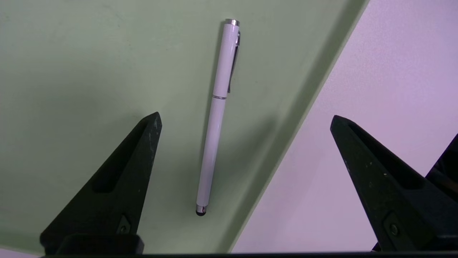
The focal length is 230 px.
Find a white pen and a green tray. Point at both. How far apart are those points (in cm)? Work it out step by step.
White pen: pixel (231, 32), depth: about 13.6 cm
Green tray: pixel (108, 62), depth: about 13.9 cm
Offset across the image: about 7.6 cm
Depth offset = 13.9 - 13.6 = 0.3 cm
Distance = sqrt(offset across the image^2 + depth offset^2) = sqrt(7.6^2 + 0.3^2) = 7.6 cm
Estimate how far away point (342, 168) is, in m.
0.187
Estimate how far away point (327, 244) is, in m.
0.210
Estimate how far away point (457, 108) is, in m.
0.184
